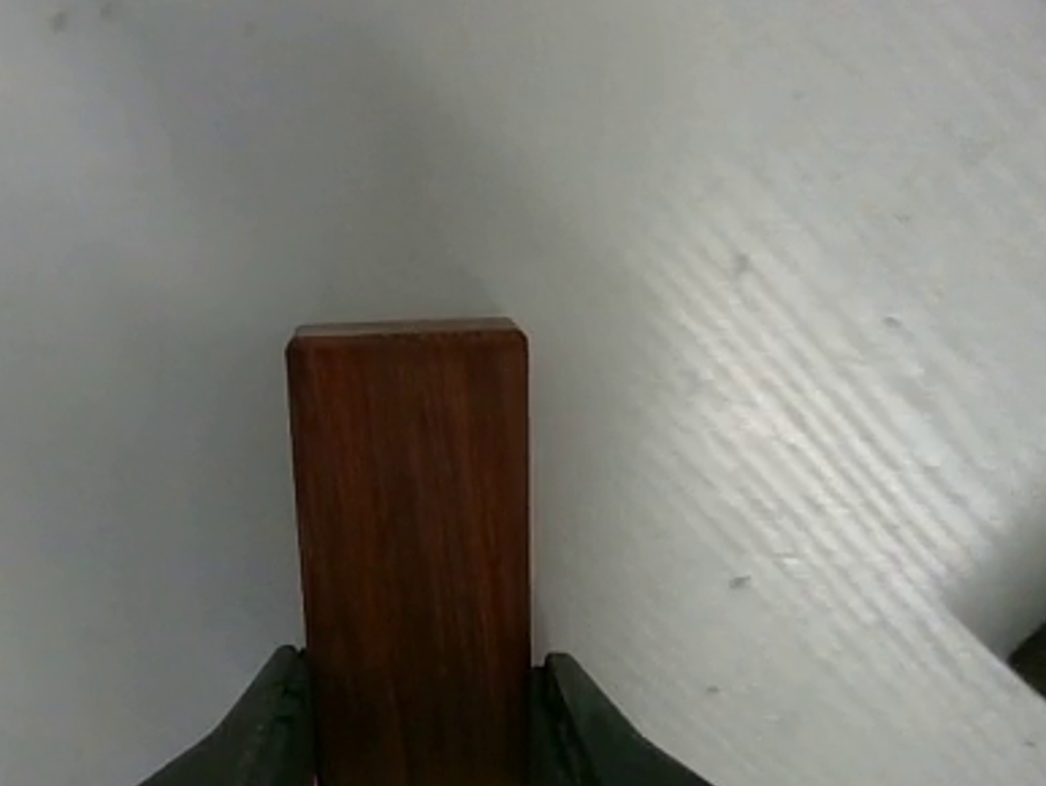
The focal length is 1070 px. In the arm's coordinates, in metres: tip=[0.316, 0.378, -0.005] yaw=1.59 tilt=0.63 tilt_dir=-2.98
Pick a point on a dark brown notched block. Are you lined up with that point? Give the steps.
Dark brown notched block: pixel (410, 416)
Spot straight below the gripper: (424, 673)
Offset right in the image ≈ 0.001 m
Offset up in the image ≈ 0.038 m
Image right, in the arm's axes = (cos(yaw), sin(yaw)) = (cos(1.59), sin(1.59)) = (-0.019, 1.000)
Image up, in the arm's axes = (-sin(yaw), cos(yaw)) = (-1.000, -0.019)
Move = offset right × image right + offset up × image up = 0.001 × (-0.019, 1.000) + 0.038 × (-1.000, -0.019) = (-0.038, 0.000) m
Goal = tip + move = (0.316, 0.378) + (-0.038, 0.000) = (0.278, 0.378) m
Distance to move = √((-0.038)² + 0.000²) = 0.038 m
Lined up (within 0.02 m)? 0.038 ≥ 0.02, so no
